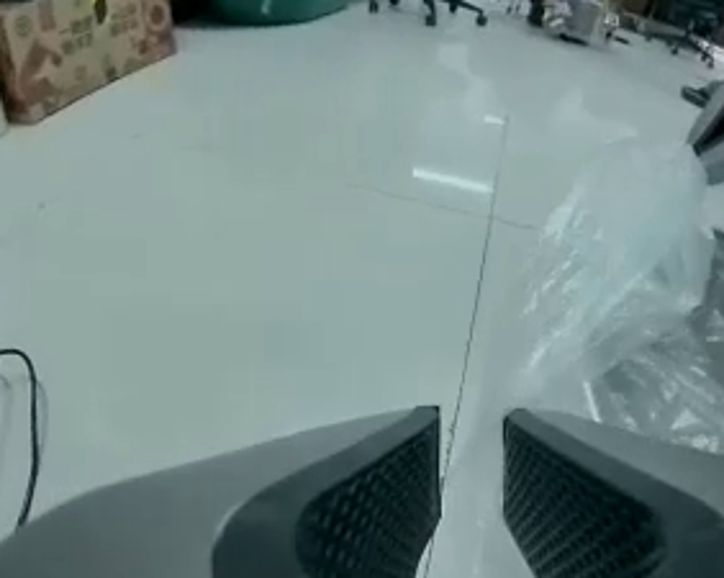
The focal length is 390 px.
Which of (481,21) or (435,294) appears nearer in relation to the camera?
(435,294)

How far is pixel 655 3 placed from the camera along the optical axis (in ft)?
8.08

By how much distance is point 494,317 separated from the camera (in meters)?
0.52

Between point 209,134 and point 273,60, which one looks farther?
point 273,60

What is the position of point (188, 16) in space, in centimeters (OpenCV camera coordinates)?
(-94.0, -129.6, 165.4)

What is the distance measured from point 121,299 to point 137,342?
8.6 cm

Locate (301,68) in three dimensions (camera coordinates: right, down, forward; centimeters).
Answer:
(-22.5, -70.6, 116.2)

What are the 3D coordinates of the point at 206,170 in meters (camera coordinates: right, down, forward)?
(-0.316, -0.224, 0.754)

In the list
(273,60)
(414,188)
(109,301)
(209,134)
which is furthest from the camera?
(273,60)

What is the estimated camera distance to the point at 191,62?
3.916 feet

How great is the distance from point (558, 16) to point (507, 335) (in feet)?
8.07

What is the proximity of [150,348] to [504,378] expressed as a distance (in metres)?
0.45

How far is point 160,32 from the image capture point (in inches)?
45.64

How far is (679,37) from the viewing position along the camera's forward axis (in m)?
2.44

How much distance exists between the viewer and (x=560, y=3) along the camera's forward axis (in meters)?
1.82

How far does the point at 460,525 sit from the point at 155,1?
1596 mm

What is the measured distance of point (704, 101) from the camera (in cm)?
125.7

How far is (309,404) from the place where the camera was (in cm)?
45.0

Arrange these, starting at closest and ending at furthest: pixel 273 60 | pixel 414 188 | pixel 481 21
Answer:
1. pixel 414 188
2. pixel 273 60
3. pixel 481 21

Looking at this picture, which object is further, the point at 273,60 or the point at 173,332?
the point at 273,60

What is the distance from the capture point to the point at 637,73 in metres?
1.54

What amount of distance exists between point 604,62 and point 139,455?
7.718ft

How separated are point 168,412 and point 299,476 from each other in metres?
0.43
